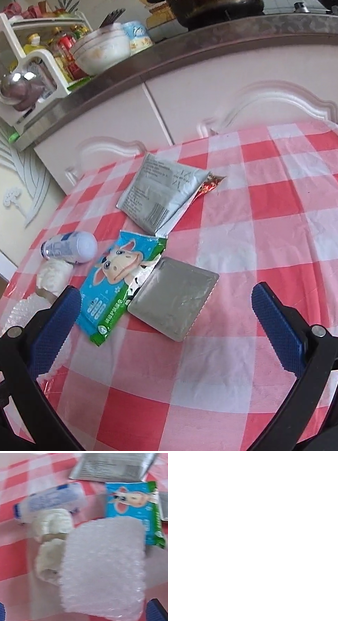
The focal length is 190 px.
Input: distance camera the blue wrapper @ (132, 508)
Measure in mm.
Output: 221 millimeters.
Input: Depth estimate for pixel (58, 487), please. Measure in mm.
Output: 236 millimeters.
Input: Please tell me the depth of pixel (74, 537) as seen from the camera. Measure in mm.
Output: 150 millimeters.
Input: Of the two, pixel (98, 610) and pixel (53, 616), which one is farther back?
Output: Pixel (53, 616).
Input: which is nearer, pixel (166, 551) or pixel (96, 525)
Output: Pixel (96, 525).
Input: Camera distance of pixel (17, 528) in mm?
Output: 259 millimeters.
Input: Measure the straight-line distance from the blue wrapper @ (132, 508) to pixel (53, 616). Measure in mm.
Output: 152 millimeters.
